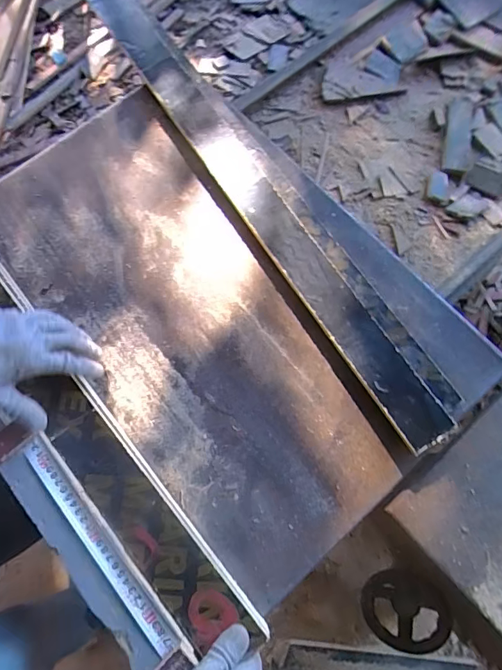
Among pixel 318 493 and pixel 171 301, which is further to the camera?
pixel 171 301

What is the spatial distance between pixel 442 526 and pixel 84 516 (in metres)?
0.42

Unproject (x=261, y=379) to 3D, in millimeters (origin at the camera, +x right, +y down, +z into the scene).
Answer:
(14, 59, 568)

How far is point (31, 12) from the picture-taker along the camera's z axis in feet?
5.04

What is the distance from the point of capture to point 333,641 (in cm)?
105.0

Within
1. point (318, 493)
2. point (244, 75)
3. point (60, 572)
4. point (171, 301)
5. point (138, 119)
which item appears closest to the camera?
point (318, 493)

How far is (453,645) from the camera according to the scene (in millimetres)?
1080

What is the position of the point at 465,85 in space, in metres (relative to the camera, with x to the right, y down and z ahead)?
(0.391, -0.454, 0.775)

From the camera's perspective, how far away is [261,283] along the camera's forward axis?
23.86 inches

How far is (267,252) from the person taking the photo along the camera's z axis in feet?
1.96

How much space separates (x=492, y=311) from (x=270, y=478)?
0.78m

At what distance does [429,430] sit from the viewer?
506mm

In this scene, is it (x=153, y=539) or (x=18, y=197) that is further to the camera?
(x=18, y=197)

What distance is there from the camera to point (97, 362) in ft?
1.75

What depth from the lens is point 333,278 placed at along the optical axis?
57.2 cm

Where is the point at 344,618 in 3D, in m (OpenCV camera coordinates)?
(0.235, 0.709, 1.065)

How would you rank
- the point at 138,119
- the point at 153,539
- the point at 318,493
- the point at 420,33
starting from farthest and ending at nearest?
1. the point at 420,33
2. the point at 138,119
3. the point at 318,493
4. the point at 153,539

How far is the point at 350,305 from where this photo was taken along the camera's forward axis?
1.841ft

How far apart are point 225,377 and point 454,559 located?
35.0 cm

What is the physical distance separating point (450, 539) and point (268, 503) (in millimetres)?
219

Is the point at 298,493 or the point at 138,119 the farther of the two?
the point at 138,119

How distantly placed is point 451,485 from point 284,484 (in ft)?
0.67

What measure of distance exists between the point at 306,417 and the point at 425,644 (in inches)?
15.23
